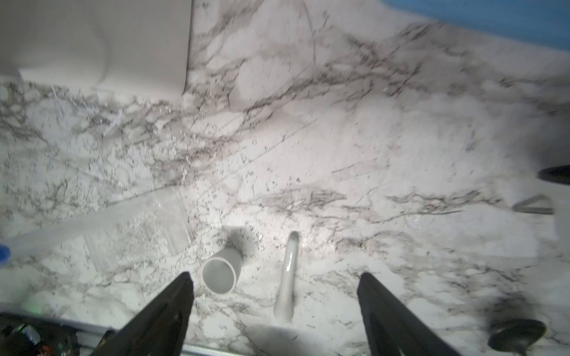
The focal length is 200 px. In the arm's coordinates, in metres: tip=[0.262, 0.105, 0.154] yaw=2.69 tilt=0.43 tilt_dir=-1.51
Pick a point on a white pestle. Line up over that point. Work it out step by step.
White pestle: at (289, 270)
Where the gripper would land: (300, 204)
Error right in the image ≈ -0.011 m
Error up in the image ≈ -0.073 m
Image right, in the arm's axes = (cos(yaw), sin(yaw)) = (cos(2.69), sin(2.69)) = (-0.900, 0.436)
Image up, in the arm's axes = (-sin(yaw), cos(yaw)) = (-0.436, -0.900)
Move = error right · image right + error up · image up = -0.011 · (-0.900, 0.436) + (-0.073) · (-0.436, -0.900) = (0.042, 0.061) m
Target = tip + move = (0.262, 0.105) + (0.042, 0.061) = (0.304, 0.166) m
Length of the move = √(0.042² + 0.061²) = 0.074 m
Lined up to begin with (within 0.02 m)? 0.074 ≥ 0.02, so no
